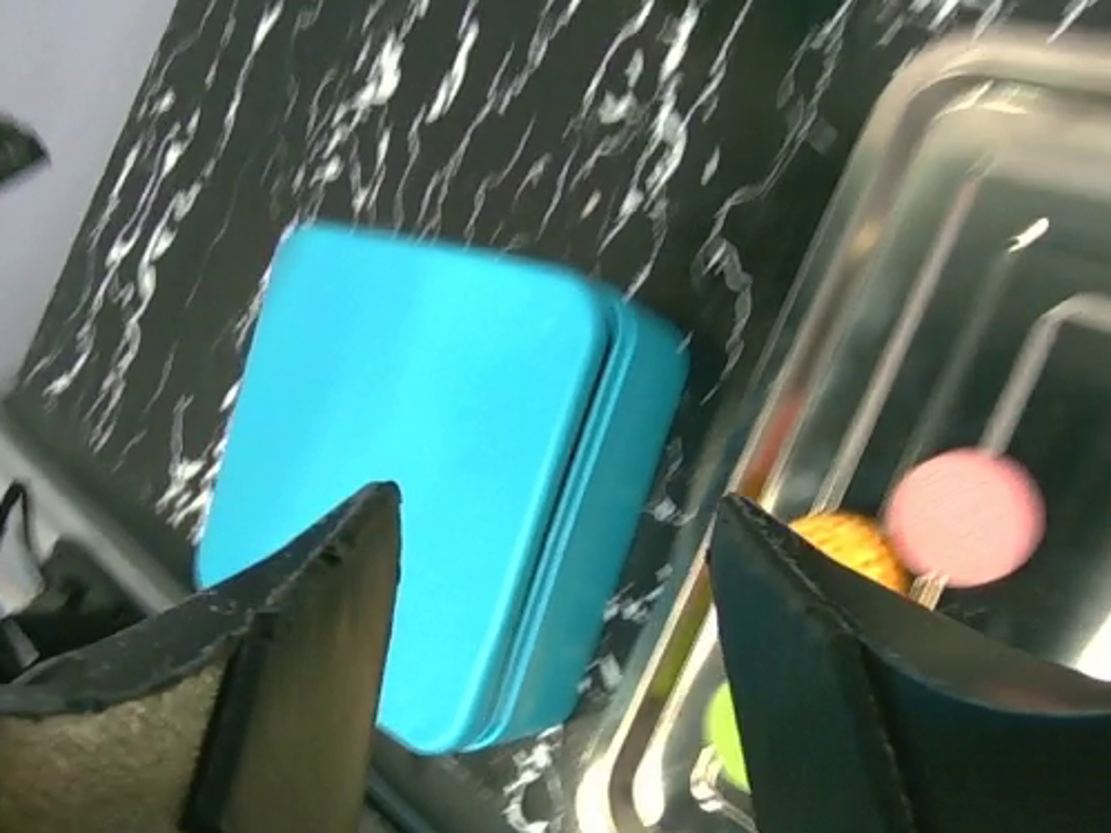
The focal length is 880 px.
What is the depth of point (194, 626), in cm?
8.9
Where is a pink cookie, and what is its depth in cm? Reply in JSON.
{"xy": [965, 513], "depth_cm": 29.6}
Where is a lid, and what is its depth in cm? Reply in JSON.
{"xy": [421, 366], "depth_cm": 34.9}
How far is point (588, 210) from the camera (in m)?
0.407
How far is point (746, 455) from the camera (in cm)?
34.2
